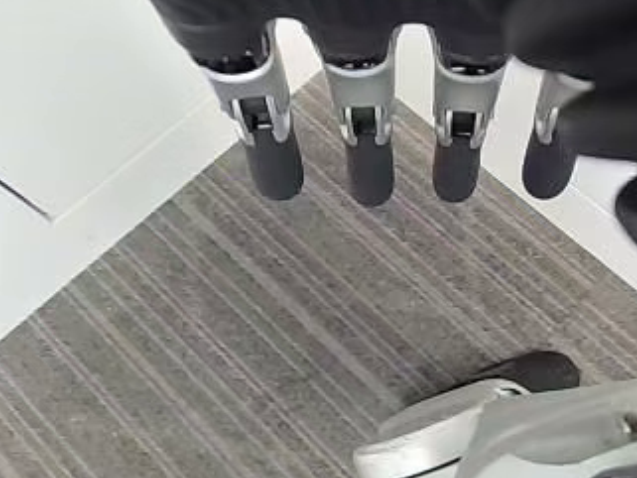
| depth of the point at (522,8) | 61 mm. |
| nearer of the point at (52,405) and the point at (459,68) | The point at (459,68). |
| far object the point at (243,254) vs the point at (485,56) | The point at (243,254). |
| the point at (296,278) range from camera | 608 mm. |
